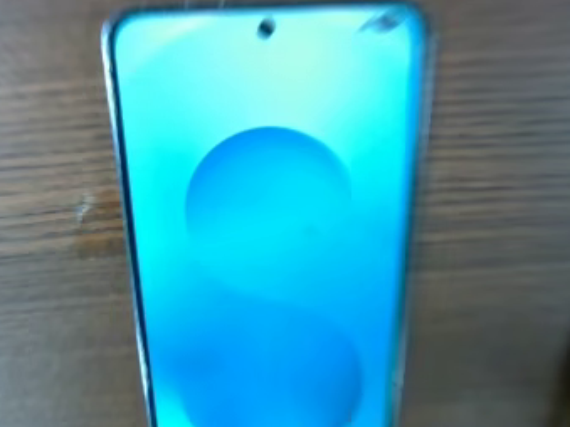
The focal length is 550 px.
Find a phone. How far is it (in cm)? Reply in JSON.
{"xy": [271, 94], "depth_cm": 12.4}
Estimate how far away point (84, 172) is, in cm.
13.8
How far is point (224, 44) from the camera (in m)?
0.12
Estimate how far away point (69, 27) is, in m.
0.12
